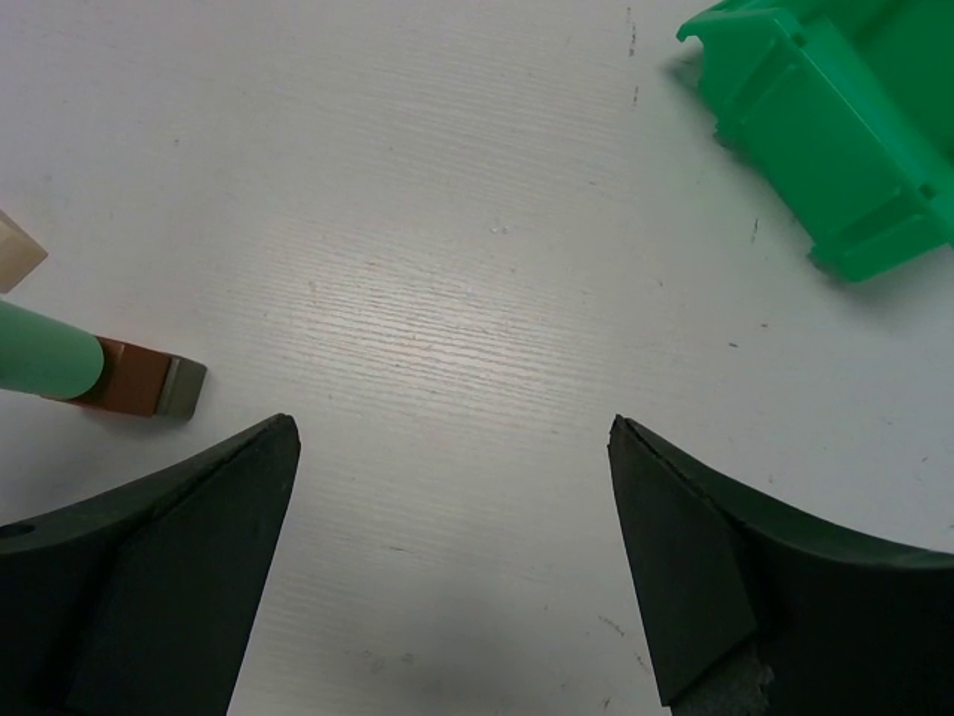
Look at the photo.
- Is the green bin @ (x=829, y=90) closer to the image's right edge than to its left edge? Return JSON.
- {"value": "yes"}
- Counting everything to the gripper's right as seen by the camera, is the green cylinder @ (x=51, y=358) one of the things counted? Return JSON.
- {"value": "no"}
